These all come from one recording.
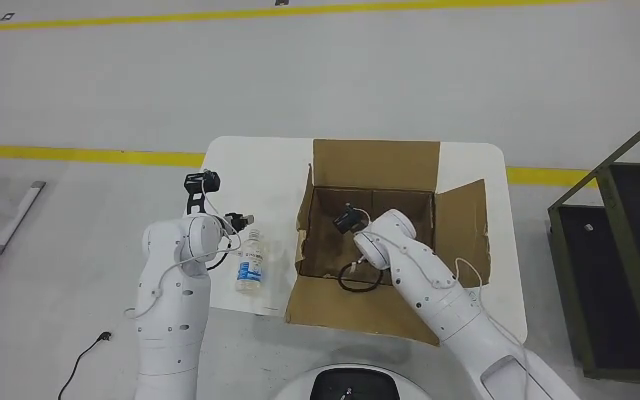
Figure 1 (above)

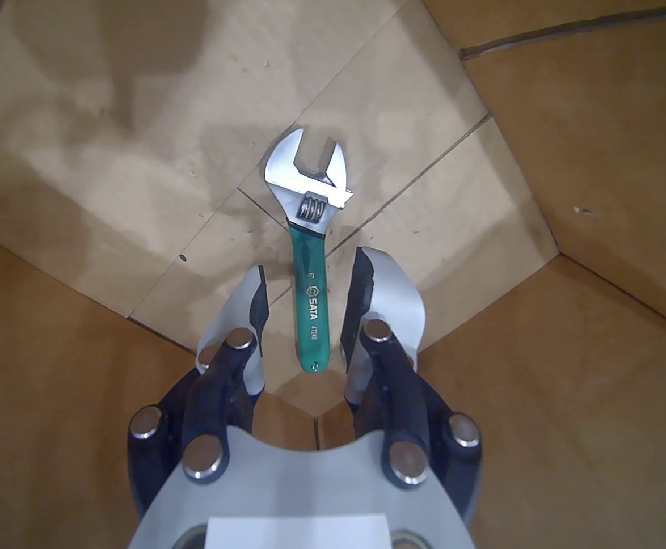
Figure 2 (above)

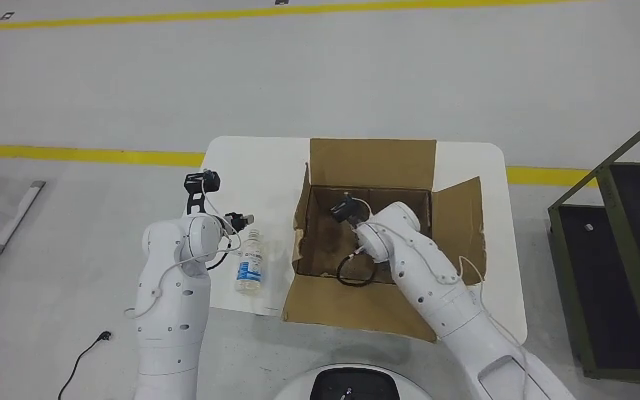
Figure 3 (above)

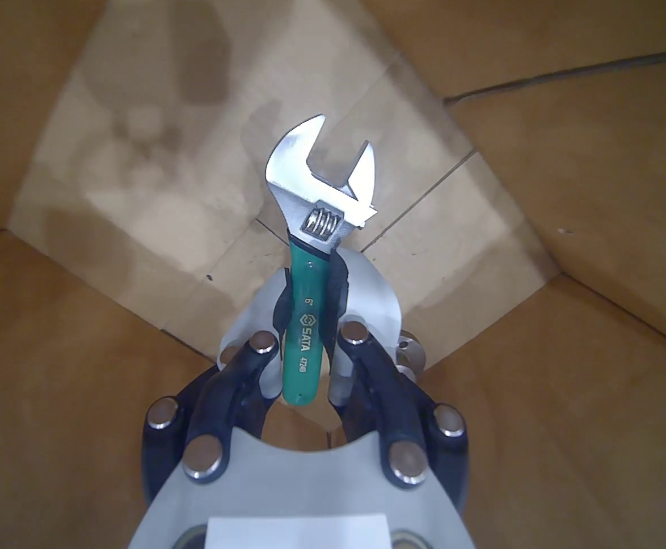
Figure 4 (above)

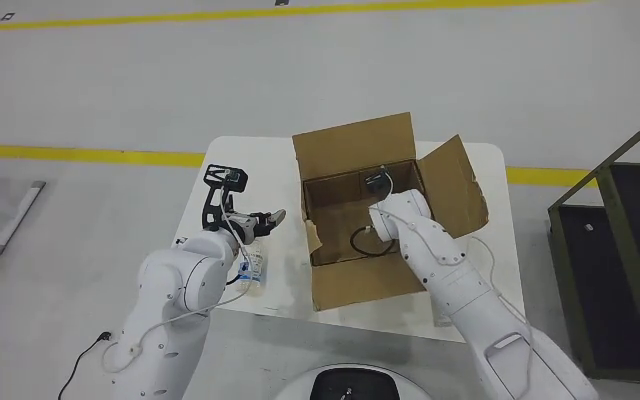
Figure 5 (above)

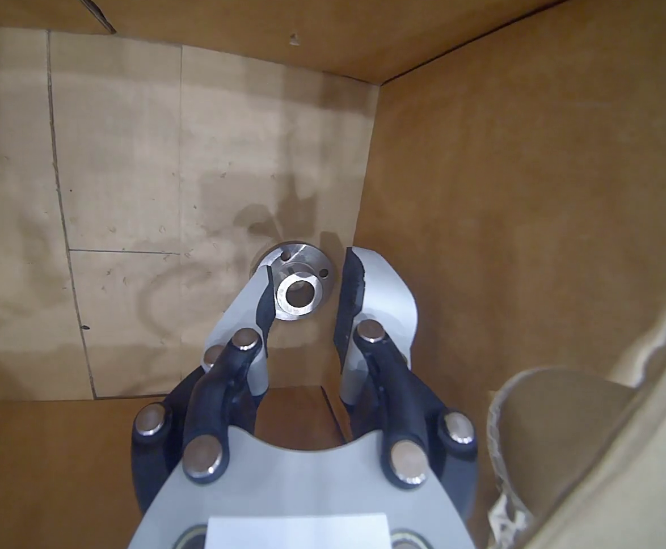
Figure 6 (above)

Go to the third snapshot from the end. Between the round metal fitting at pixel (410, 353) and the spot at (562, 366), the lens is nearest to the spot at (562, 366).
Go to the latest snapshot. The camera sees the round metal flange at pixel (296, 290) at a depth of 185 mm.
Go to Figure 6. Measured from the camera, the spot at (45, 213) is 126 mm away.
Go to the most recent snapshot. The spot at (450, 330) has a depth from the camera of 113 mm.
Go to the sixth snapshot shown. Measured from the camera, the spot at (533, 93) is 80 mm away.
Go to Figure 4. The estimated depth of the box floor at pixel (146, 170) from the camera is 136 mm.
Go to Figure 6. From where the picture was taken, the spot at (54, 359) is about 154 mm away.
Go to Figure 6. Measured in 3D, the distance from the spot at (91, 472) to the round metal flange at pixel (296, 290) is 167 mm.
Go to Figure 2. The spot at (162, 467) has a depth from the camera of 59 mm.
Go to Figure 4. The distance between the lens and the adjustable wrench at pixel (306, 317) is 131 mm.
